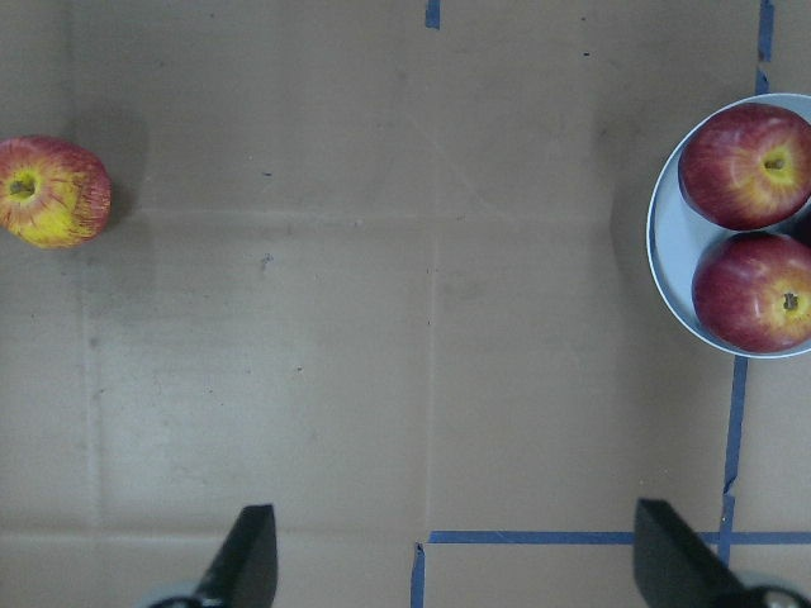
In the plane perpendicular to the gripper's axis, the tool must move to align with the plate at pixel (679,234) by 17.9 cm to the right and 8.1 cm up.
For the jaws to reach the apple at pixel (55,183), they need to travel 22.5 cm to the left, 11.1 cm up and 20.1 cm forward.
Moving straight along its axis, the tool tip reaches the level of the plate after 26.9 cm.
